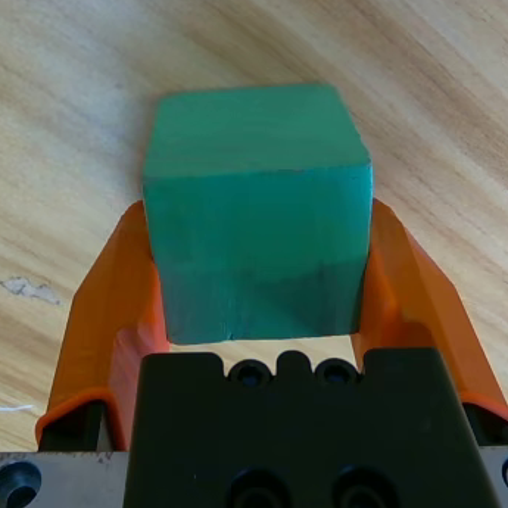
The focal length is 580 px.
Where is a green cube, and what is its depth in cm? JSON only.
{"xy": [256, 173], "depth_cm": 10.2}
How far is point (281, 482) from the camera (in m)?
0.064
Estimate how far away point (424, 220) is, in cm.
15.4
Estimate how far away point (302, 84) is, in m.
0.135
